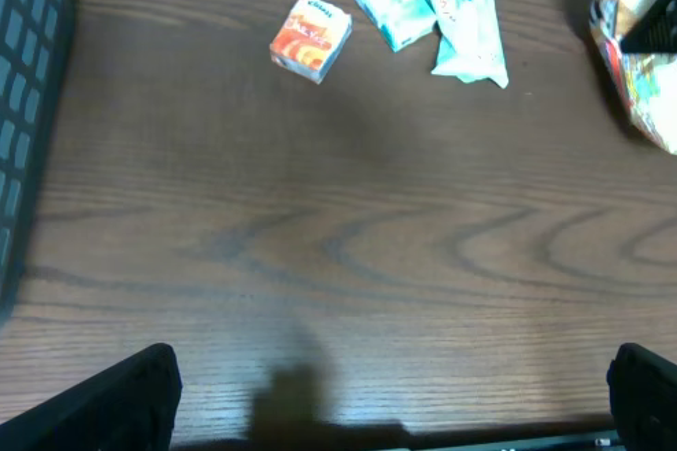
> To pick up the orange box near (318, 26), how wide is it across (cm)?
5.5 centimeters
